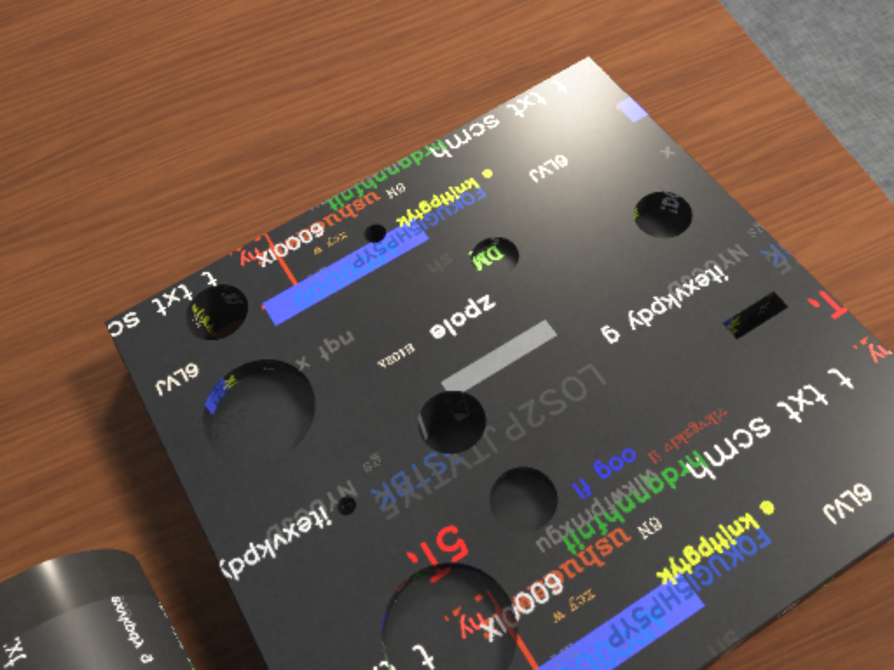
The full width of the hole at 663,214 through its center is 1.8 centimetres.
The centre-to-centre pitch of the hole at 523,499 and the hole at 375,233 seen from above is 10.2 centimetres.
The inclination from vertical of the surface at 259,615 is 90°.
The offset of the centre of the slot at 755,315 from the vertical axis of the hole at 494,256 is 8.1 centimetres.
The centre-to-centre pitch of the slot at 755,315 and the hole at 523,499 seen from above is 8.8 centimetres.
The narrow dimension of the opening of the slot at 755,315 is 0.7 centimetres.
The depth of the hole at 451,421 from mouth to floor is 1.7 centimetres.
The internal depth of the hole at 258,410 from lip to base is 0.7 centimetres.
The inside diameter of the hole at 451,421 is 2.0 centimetres.
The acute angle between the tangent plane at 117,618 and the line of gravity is 37°.
